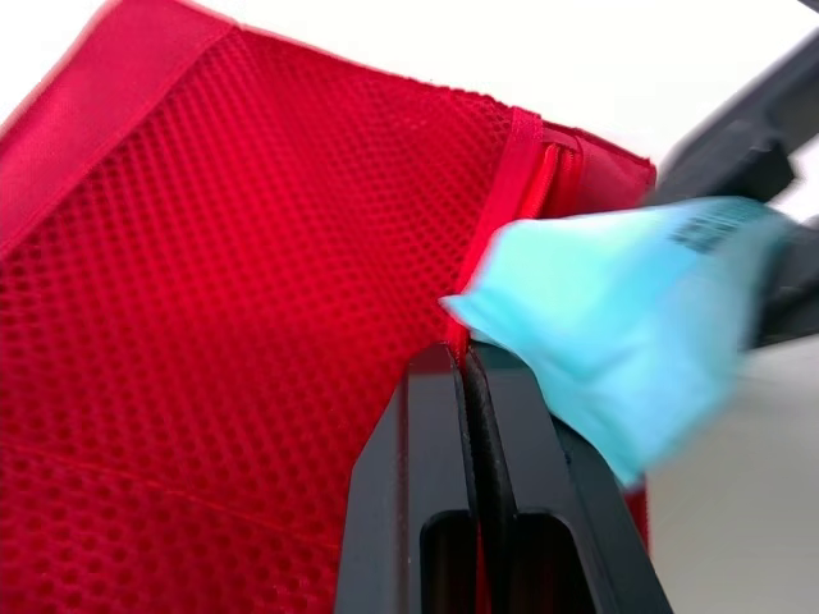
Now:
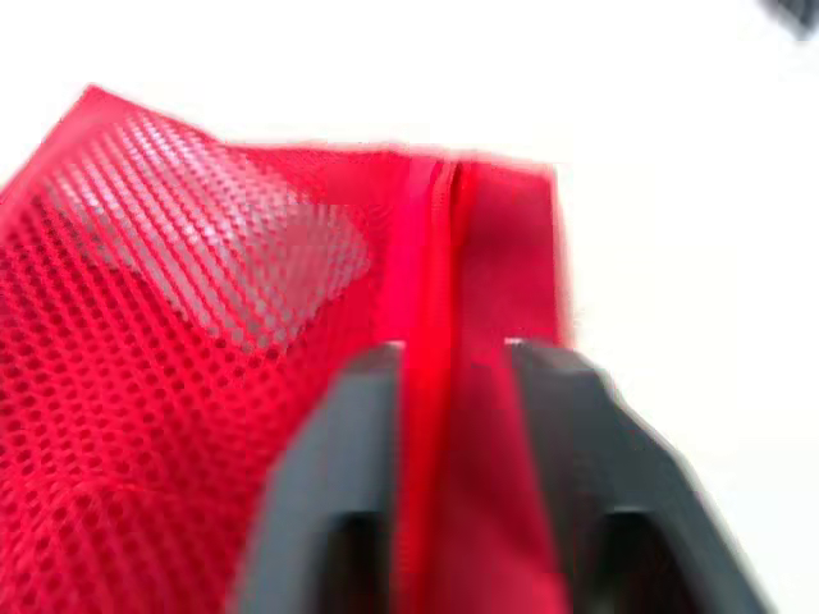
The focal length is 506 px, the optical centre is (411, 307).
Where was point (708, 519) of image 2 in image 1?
on the gripper
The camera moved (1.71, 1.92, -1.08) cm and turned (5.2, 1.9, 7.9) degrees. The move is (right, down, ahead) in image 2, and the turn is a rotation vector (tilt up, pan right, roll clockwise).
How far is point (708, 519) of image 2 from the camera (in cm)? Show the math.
In image 1: it moves with the camera, so can't triangulate
Estimated depth ≈ 5.9 cm
